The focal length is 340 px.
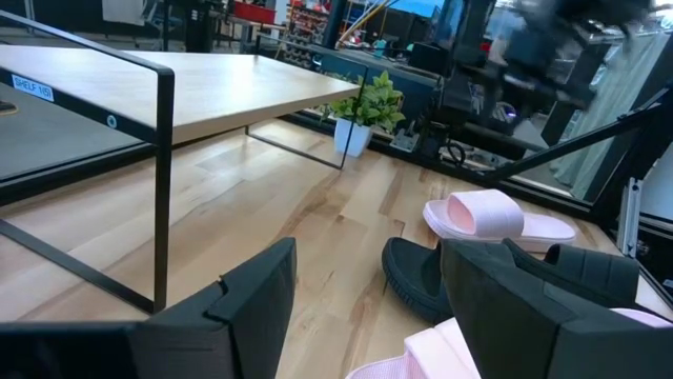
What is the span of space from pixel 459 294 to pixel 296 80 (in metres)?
0.410

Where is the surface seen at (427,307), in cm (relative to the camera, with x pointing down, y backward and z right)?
(10.6, -31.4, 8.1)

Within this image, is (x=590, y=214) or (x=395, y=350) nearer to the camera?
(x=395, y=350)

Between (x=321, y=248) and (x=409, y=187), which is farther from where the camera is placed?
(x=409, y=187)

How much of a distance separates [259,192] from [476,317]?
416mm

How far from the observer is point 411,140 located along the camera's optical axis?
770mm

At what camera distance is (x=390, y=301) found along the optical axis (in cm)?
34.0

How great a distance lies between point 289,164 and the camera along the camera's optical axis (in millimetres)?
576

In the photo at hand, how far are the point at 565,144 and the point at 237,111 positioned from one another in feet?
2.085

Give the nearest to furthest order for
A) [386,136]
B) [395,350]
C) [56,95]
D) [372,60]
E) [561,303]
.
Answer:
[561,303] → [56,95] → [395,350] → [386,136] → [372,60]

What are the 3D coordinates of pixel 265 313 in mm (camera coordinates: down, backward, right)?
(27, -75, -16)

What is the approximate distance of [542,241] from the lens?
50.2cm

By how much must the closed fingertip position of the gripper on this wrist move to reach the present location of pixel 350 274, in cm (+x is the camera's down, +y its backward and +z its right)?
(6.8, -25.4, 0.2)

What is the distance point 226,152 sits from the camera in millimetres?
566

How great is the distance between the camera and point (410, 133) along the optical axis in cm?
79.5

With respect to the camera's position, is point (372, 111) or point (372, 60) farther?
point (372, 60)

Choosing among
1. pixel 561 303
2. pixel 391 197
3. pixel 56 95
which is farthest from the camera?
pixel 391 197

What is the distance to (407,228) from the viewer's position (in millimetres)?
473

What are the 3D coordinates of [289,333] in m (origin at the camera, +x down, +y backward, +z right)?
(0.116, -0.281, -0.041)

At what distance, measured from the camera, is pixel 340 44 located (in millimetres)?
1192

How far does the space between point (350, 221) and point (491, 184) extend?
0.387 meters

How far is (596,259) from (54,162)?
0.604 meters

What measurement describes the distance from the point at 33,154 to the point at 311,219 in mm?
341

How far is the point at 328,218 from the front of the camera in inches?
17.76

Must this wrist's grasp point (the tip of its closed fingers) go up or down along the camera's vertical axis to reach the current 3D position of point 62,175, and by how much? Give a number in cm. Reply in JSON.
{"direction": "up", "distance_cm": 3.9}

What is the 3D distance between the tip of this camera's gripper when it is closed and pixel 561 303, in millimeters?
56

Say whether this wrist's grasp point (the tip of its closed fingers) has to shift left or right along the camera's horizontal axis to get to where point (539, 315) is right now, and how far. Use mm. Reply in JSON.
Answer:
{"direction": "right", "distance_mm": 27}
